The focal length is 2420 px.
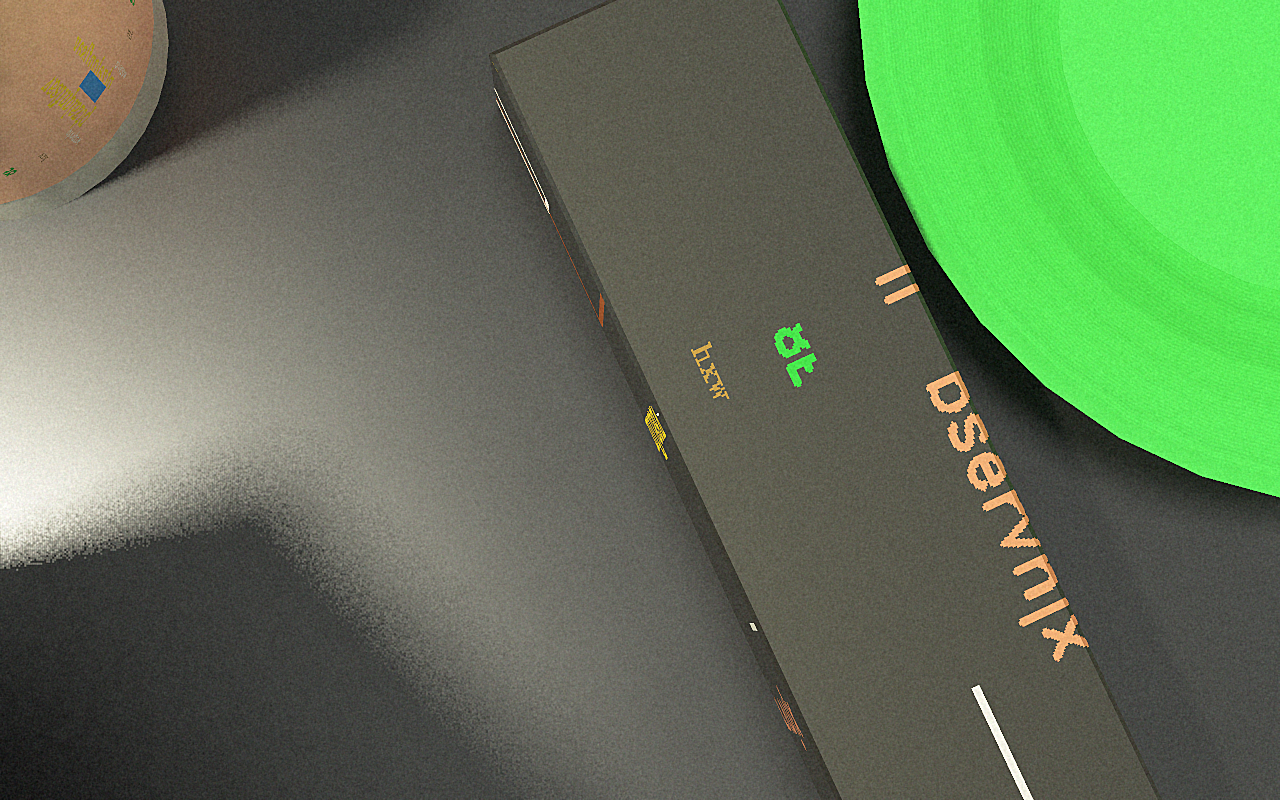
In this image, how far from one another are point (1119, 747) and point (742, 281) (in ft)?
0.31

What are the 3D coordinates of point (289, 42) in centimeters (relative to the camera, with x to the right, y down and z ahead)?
(-6.1, -6.2, 42.2)

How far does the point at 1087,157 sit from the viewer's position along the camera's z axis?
0.42 meters

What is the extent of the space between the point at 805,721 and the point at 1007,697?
32mm

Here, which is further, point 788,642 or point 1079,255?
point 1079,255

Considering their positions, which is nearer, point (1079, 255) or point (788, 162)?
point (788, 162)

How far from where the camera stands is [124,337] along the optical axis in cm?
41.7

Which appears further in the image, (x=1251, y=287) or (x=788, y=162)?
(x=1251, y=287)

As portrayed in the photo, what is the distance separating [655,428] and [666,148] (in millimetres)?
47

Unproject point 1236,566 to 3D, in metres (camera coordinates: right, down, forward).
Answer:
(0.103, 0.029, 0.418)

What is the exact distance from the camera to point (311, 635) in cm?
41.3

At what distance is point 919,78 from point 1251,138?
62 mm

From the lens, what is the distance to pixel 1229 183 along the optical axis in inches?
16.53

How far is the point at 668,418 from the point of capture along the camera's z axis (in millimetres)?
380

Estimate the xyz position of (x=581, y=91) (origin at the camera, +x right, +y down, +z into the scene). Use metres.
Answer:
(-0.009, -0.049, 0.385)

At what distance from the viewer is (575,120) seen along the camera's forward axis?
0.38m

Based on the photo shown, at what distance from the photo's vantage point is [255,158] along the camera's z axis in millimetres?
420

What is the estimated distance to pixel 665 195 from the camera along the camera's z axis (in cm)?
38.3

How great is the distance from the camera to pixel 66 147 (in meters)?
0.39

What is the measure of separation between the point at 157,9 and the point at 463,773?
14.0cm

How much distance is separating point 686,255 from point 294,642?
0.10 metres
